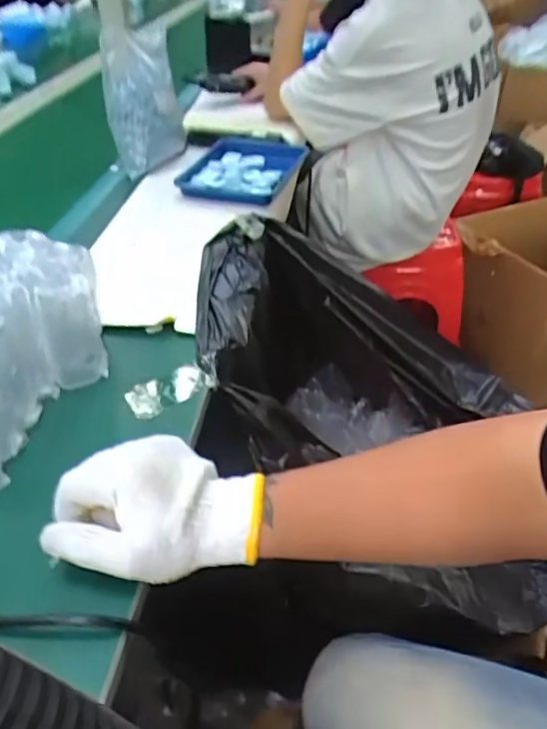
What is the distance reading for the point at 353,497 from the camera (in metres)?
0.40

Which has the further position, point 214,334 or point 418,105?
point 418,105

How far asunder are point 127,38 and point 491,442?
85.1 centimetres

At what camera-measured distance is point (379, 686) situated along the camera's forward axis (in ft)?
1.65

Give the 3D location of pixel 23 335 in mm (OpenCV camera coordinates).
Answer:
(-219, -26, 508)

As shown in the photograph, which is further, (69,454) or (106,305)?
(106,305)

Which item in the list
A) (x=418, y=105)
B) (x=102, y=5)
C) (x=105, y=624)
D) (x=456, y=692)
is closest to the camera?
(x=105, y=624)

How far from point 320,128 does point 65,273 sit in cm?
85.9

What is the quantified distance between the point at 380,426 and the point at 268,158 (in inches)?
19.64

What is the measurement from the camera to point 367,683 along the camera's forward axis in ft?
1.67

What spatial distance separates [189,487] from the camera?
40.1cm

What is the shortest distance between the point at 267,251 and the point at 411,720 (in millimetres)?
549

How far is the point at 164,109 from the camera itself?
0.95 metres

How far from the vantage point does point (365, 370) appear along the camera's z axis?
1.01 metres

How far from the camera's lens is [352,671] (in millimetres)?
530

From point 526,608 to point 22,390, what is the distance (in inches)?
21.67

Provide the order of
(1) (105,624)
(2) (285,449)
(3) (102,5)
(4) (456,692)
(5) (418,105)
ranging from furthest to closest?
(5) (418,105) → (3) (102,5) → (2) (285,449) → (4) (456,692) → (1) (105,624)

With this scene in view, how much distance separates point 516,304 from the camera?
153.6cm

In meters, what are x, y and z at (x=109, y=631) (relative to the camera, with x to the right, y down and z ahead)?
(-0.105, 0.171, 0.371)

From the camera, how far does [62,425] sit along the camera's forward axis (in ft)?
1.79

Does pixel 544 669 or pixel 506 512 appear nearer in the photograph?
pixel 506 512

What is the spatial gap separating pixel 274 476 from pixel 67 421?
23.3 cm

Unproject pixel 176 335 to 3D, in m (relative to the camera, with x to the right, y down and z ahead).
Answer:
(-0.102, -0.031, 0.609)
